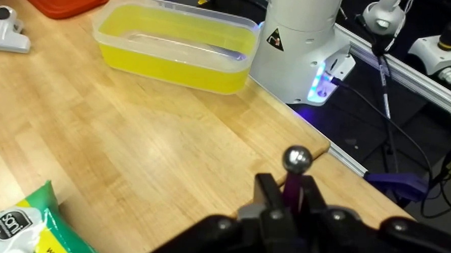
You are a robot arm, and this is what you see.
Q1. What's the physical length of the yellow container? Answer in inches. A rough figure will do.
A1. roughly 9 inches

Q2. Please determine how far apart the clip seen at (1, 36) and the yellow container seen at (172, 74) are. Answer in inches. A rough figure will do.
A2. roughly 11 inches

